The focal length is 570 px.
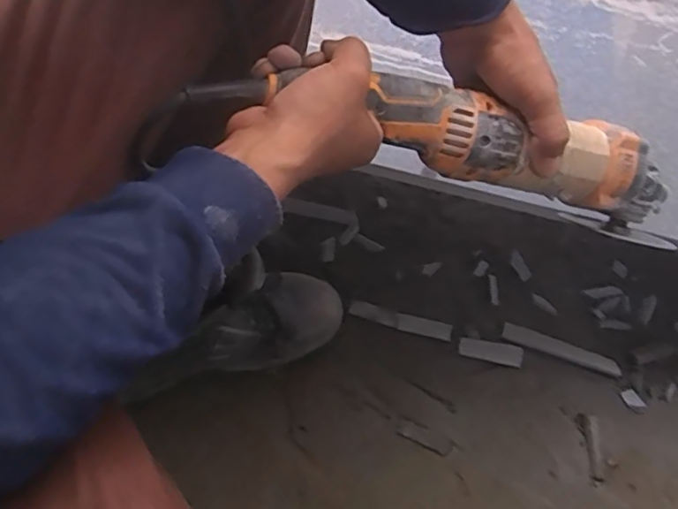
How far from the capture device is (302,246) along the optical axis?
2.408 feet

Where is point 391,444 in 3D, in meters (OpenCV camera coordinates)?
(0.059, 0.212, 0.637)

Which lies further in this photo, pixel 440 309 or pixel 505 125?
pixel 440 309

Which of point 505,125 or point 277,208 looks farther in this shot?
point 505,125

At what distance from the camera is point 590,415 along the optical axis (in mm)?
664

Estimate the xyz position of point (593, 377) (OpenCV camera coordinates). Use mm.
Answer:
(310, 150, 691)

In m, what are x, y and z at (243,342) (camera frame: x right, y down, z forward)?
(-0.100, 0.092, 0.595)

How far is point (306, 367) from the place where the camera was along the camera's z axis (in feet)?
2.258

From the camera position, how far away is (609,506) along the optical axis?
623 millimetres

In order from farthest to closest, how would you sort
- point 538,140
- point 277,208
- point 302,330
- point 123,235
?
point 302,330
point 538,140
point 277,208
point 123,235

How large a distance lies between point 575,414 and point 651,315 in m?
0.189

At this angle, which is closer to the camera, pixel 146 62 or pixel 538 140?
pixel 146 62

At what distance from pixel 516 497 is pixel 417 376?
0.166m

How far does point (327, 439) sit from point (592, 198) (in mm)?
383

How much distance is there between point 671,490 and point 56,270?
0.683 m

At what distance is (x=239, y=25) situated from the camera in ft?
1.311

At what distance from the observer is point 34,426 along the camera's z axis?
0.726ft

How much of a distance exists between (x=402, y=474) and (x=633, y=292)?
1.297 feet

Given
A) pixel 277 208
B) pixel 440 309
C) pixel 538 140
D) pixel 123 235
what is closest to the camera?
pixel 123 235

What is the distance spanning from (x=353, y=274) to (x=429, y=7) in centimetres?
38.8

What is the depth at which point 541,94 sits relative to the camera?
40.9cm

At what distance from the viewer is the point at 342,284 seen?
28.59 inches

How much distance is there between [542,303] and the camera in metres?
0.734
